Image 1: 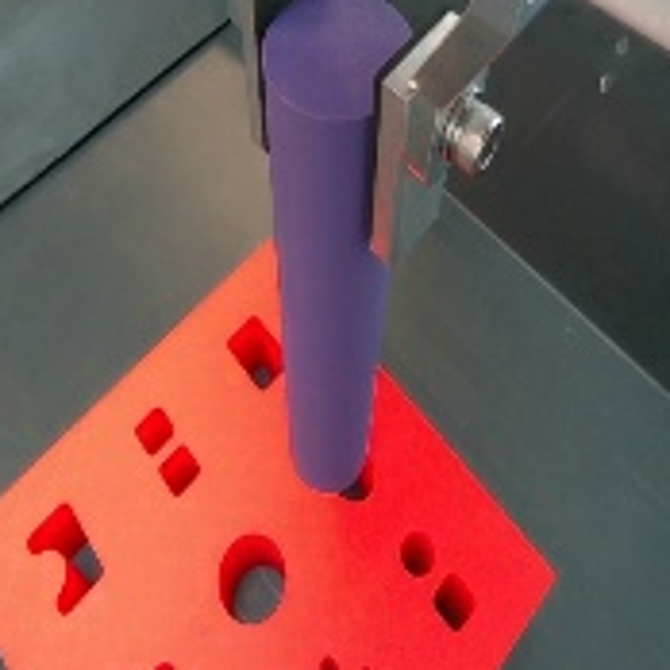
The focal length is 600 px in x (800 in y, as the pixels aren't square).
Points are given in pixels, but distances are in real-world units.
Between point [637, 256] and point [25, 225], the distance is 44.5 centimetres.
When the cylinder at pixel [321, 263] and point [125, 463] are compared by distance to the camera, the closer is the cylinder at pixel [321, 263].
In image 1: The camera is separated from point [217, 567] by 32.1 centimetres.
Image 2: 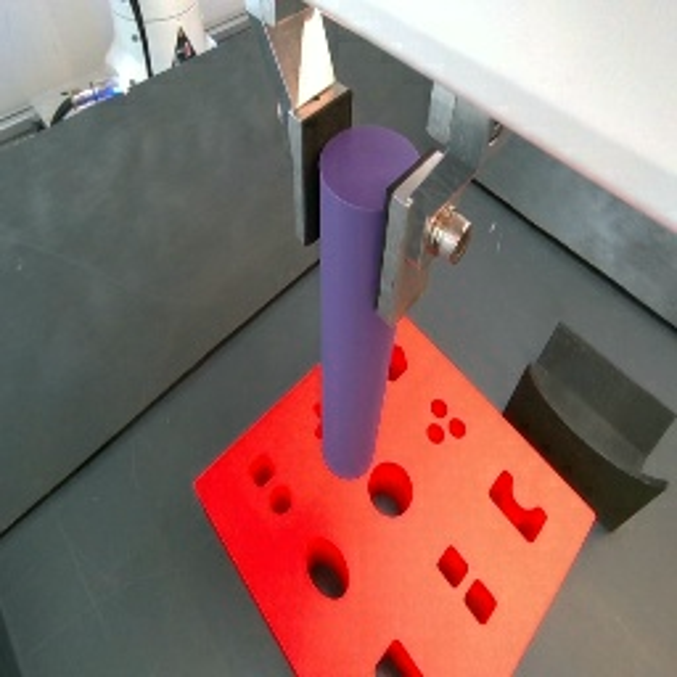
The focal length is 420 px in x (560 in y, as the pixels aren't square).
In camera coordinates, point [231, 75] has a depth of 44.6 centimetres.
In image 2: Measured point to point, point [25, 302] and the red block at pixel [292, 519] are 27.1 centimetres apart.
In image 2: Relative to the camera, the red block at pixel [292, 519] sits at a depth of 32.0 centimetres.
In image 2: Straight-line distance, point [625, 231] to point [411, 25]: 55.7 centimetres.
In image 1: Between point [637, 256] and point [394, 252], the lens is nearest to point [394, 252].
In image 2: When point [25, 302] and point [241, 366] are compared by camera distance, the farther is point [241, 366].
